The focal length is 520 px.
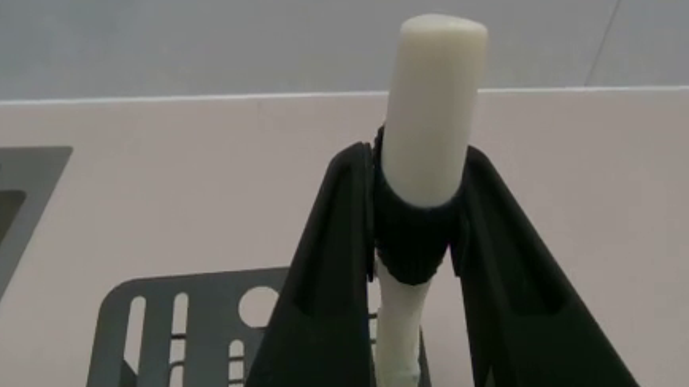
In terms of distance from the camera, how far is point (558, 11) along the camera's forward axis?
1.581 ft

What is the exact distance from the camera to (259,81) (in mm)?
532

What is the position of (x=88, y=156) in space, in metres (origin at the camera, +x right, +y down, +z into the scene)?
(-0.234, -0.034, 0.488)

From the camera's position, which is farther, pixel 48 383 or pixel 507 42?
pixel 507 42

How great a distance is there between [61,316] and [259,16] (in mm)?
297

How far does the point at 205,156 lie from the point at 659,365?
0.399 metres

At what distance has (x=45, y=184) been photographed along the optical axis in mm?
465

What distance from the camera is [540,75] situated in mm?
532

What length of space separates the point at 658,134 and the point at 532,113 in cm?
12.3

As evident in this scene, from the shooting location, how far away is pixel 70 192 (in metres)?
0.457

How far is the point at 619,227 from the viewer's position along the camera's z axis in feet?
1.365

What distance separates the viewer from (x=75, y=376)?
34.1 cm

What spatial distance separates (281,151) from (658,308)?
0.335 m

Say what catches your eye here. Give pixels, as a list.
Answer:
- cream-white utensil handle (434, 91)
- dark slotted drying rack (169, 362)

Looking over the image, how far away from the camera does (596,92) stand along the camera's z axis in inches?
21.32

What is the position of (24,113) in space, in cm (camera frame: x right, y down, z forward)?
(-31.9, -8.0, 53.5)

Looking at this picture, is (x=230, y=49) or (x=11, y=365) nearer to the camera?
(x=11, y=365)
